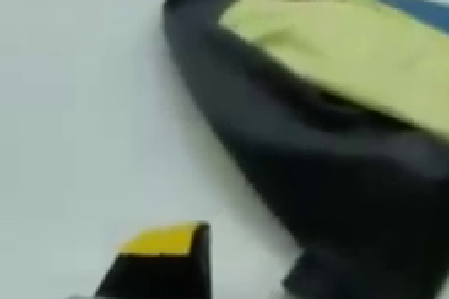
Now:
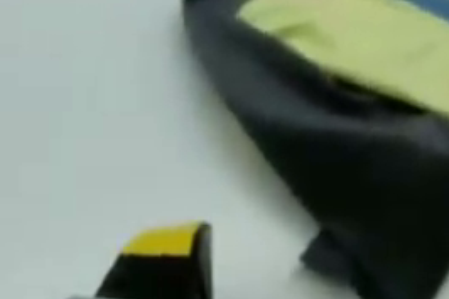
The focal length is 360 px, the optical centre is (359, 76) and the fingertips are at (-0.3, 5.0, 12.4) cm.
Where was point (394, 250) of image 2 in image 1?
[381, 274]
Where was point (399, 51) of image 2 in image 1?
[385, 61]
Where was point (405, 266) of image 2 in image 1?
[392, 289]
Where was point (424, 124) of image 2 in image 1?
[412, 140]
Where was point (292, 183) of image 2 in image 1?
[274, 203]
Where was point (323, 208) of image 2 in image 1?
[306, 230]
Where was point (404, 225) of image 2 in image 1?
[391, 248]
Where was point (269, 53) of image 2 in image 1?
[251, 62]
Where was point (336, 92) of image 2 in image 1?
[321, 104]
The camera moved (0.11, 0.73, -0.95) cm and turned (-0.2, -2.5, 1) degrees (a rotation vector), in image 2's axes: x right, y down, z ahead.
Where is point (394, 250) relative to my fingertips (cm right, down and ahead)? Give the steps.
In image 1: (381, 274)
Lens distortion: too large to triangulate
Depth by eye ≈ 16.0 cm
Right of the camera ≈ 1.7 cm
Down from the camera ≈ 8.5 cm
From the fingertips = (right, down, depth) − fingertips = (1.7, 8.5, 16.0) − (-0.3, 5.0, 12.4) = (2.0, 3.5, 3.6) cm
Between the fingers? no
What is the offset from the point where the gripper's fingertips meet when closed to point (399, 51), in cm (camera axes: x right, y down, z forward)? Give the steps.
In image 1: (385, 61)
Lens distortion: small
With the camera's turn undone = (385, 61) rotated by (0.2, 2.5, -1) degrees = (401, 59)
Parallax in y = 59 − 51 = 8 px, too small to triangulate
Depth by eye ≈ 32.3 cm
Right of the camera = (x − centre x) × depth / focal length = (399 − 359) × 32.3 / 360 = 3.6 cm
Down from the camera = (y − centre y) × depth / focal length = (51 − 76) × 32.3 / 360 = -2.2 cm
From the fingertips = (right, down, depth) − fingertips = (3.6, -2.2, 32.3) − (-0.3, 5.0, 12.4) = (3.9, -7.2, 19.9) cm
Between the fingers? no
